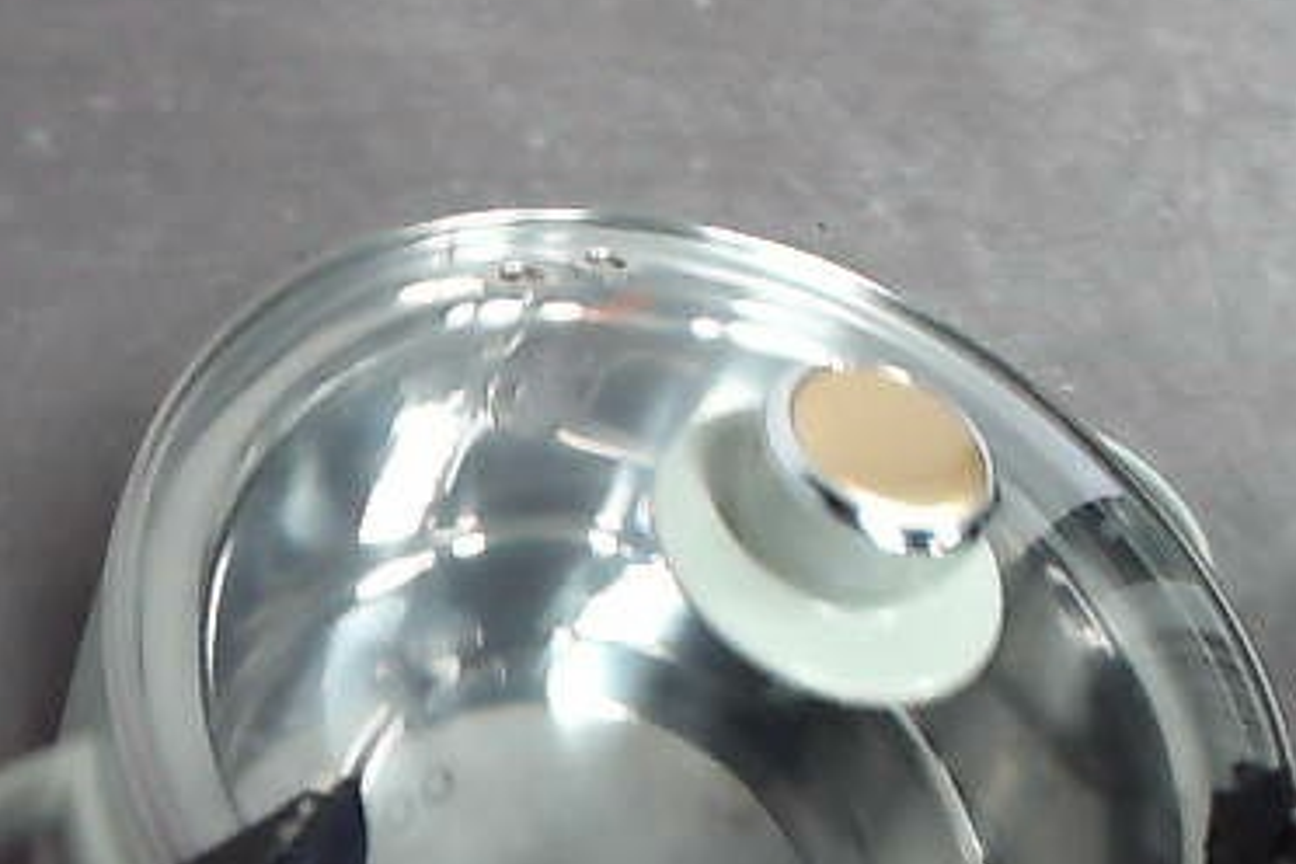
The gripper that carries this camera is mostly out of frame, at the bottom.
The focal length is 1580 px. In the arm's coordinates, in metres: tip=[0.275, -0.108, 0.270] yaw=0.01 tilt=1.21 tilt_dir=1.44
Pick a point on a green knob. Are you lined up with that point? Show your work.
Green knob: pixel (858, 541)
Where the gripper would land if lowered vertically: below the image
Offset right in the image ≈ 0.036 m
Offset up in the image ≈ 0.111 m
Image right, in the arm's axes = (cos(yaw), sin(yaw)) = (cos(0.01), sin(0.01)) = (1.000, 0.010)
Image up, in the arm's axes = (-sin(yaw), cos(yaw)) = (-0.010, 1.000)
Move = offset right × image right + offset up × image up = 0.036 × (1.000, 0.010) + 0.111 × (-0.010, 1.000) = (0.035, 0.111) m
Target = tip + move = (0.275, -0.108) + (0.035, 0.111) = (0.310, 0.003) m
Distance to move = √(0.035² + 0.111²) = 0.116 m
Lined up (within 0.02 m)? 0.116 ≥ 0.02, so no
